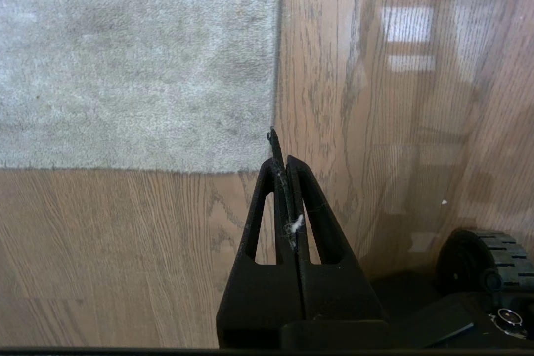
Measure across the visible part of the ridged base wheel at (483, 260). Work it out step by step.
Real span ≈ 13.3 cm
Edges: (437, 261), (528, 260)
Span in the image = sqrt((528 - 437)^2 + (261 - 260)^2) = 91 px
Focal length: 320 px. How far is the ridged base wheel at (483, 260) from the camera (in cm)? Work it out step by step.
Depth = focal length * real span / span in the image = 320 * 13.3 / 91 = 46.8 cm
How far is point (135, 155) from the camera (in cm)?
48.1
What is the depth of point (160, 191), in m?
0.523
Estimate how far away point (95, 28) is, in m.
0.413
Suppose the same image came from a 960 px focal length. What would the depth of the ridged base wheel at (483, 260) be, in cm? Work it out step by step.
Depth = focal length * real span / span in the image = 960 * 13.3 / 91 = 140.3 cm
